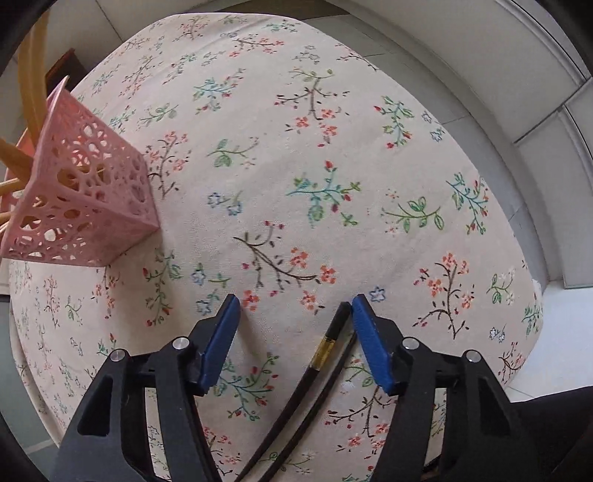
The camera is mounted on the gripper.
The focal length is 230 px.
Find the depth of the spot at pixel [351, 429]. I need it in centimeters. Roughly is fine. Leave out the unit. 11
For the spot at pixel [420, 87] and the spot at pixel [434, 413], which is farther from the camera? spot at pixel [420, 87]
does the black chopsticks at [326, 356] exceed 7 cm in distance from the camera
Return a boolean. true
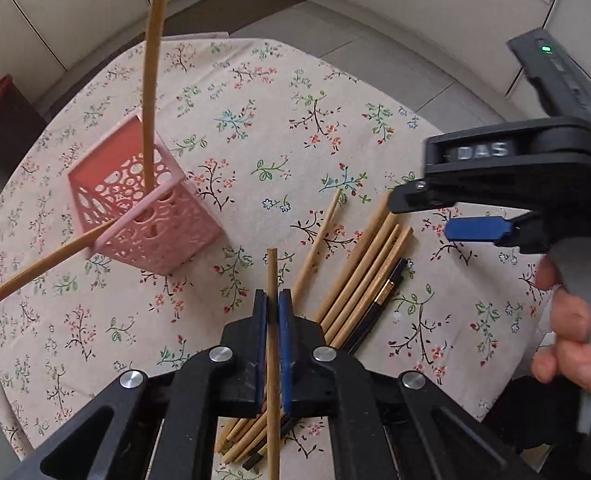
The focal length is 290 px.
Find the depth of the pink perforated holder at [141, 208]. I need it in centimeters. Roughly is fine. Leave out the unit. 14
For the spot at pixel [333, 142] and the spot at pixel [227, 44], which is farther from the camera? spot at pixel [227, 44]
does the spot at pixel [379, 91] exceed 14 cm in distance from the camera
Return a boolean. true
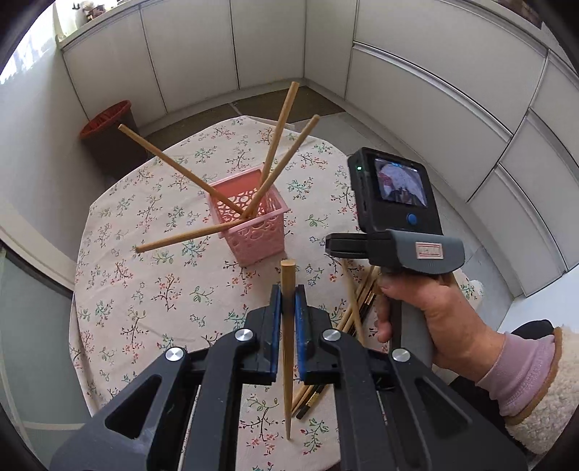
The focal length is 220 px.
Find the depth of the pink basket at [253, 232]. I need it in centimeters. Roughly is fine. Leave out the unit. 24
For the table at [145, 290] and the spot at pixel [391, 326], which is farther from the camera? table at [145, 290]
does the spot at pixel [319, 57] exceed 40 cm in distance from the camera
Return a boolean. true
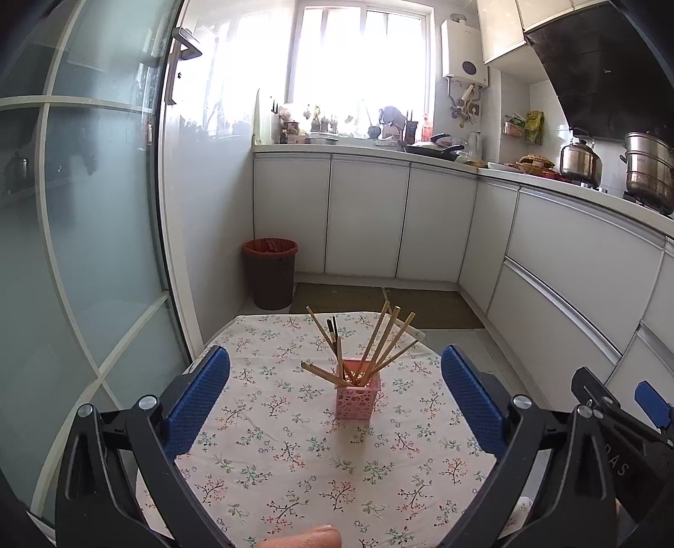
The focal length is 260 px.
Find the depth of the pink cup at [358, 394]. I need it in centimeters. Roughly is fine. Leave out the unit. 41
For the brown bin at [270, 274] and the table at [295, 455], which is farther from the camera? brown bin
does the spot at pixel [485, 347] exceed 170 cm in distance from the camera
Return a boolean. false
